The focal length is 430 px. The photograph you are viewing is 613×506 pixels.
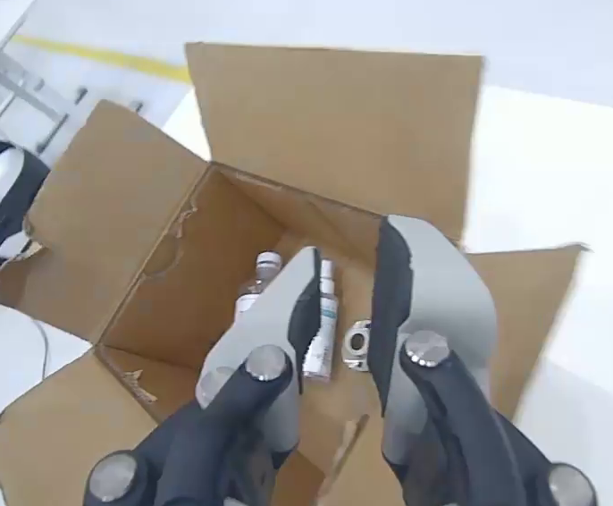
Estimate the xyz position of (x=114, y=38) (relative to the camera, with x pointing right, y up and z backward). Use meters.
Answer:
(-1.235, 1.359, -2.822)

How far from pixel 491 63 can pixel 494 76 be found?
0.06 metres

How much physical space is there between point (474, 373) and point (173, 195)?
1.415ft

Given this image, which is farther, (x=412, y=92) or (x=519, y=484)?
(x=412, y=92)

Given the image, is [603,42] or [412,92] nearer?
[412,92]

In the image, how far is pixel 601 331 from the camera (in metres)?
0.35

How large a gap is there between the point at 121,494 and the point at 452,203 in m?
0.25

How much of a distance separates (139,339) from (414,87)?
39.2 centimetres

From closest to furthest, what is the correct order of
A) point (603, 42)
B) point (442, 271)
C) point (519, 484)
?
point (519, 484)
point (442, 271)
point (603, 42)

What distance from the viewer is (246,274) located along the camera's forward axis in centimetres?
56.5

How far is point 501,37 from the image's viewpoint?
1.33m

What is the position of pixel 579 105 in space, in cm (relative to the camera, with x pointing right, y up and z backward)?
(30.3, 16.6, -44.4)

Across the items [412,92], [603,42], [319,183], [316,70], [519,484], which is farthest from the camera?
[603,42]

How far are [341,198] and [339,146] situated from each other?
0.05m

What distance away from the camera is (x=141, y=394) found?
40.2cm

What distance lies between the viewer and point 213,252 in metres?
0.52

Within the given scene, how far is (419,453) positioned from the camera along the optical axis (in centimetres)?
8.2

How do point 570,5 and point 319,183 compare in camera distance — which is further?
point 570,5

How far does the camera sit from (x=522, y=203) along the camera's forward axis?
438mm

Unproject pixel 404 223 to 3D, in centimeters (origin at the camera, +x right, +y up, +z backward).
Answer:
(2.6, 0.8, -11.6)

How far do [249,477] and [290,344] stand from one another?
2.7 centimetres

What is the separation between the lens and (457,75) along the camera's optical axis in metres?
0.24

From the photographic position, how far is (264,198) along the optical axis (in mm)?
475
